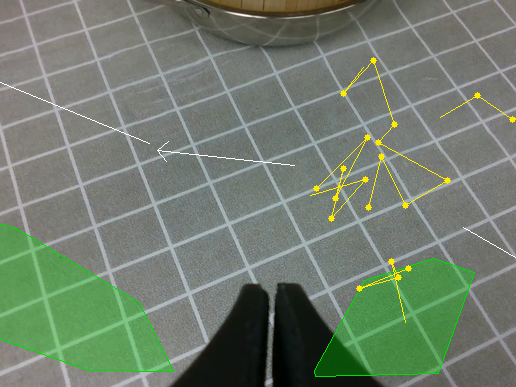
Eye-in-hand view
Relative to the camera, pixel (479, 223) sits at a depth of 0.379 m.
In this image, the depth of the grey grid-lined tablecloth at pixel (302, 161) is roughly 0.400 m.
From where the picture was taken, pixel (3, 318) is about 0.338 m away.
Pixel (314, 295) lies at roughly 0.350 m from the camera.
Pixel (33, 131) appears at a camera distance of 0.407 m.
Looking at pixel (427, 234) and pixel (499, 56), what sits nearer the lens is pixel (427, 234).
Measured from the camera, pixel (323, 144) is 0.407 m away.
